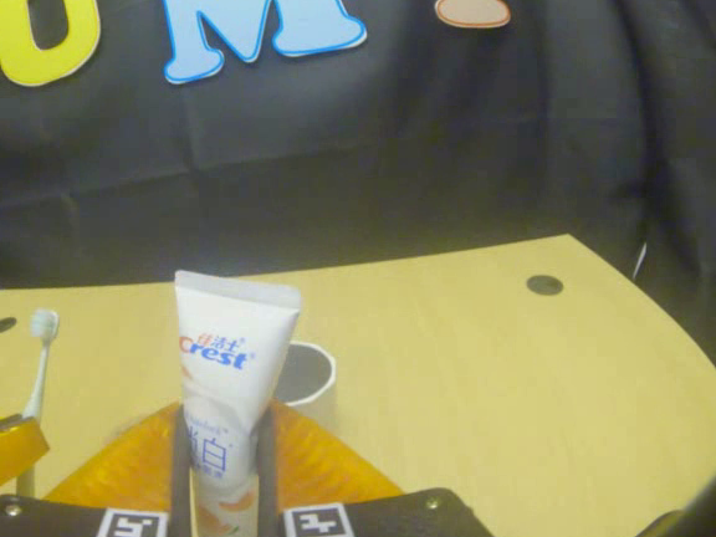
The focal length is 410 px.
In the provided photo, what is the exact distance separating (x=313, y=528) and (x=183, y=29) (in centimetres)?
72.8

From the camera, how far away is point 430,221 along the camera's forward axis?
67.6 cm

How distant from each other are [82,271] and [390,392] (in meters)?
0.692

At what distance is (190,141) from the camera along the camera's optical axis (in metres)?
0.590

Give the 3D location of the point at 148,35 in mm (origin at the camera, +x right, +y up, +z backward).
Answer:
(-326, 464, -504)

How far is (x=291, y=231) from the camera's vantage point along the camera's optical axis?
2.192 feet

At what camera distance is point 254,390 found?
11.0 cm

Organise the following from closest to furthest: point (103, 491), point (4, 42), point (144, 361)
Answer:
point (103, 491) < point (144, 361) < point (4, 42)

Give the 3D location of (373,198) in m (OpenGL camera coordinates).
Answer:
(0.029, 0.129, -0.651)

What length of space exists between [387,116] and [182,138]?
0.346m

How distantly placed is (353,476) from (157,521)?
0.175 feet

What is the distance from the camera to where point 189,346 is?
107 mm

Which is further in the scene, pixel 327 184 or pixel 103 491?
pixel 327 184

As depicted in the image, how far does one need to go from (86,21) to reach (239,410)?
0.808 meters

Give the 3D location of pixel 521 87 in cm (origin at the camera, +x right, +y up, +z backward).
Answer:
(31.2, 32.6, -57.8)

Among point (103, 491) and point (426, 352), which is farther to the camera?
point (426, 352)

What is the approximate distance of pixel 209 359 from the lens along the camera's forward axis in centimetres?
10.7

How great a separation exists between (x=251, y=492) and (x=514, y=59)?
720mm

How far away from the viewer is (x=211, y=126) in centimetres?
58.1

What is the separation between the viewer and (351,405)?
1.156ft

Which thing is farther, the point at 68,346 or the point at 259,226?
the point at 259,226

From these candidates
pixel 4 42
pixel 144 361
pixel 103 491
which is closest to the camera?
pixel 103 491

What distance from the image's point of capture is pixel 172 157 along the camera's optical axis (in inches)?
23.60
